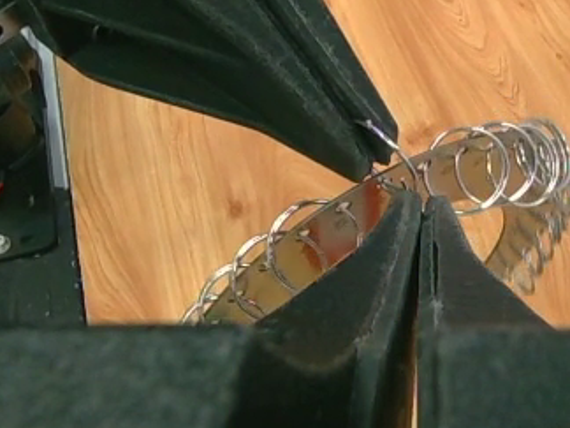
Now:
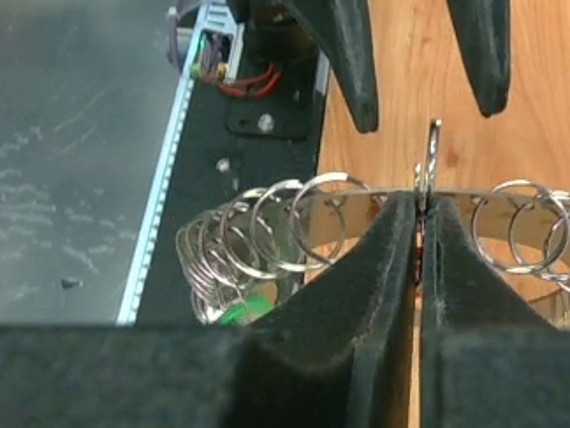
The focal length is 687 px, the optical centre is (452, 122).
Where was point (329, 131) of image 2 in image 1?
[84, 226]
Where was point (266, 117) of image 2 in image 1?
out of view
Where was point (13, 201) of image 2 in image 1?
out of view
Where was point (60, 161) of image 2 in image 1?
out of view
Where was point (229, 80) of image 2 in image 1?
out of view
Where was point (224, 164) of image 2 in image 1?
out of view
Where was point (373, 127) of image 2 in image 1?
moved
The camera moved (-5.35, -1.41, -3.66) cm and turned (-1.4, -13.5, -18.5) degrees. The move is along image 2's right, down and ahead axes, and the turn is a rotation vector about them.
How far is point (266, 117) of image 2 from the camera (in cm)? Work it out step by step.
In image 1: out of view, so can't triangulate
Depth by eye ≈ 59.3 cm
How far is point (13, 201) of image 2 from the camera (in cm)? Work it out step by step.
In image 1: out of view, so can't triangulate
Depth by eye ≈ 53.4 cm
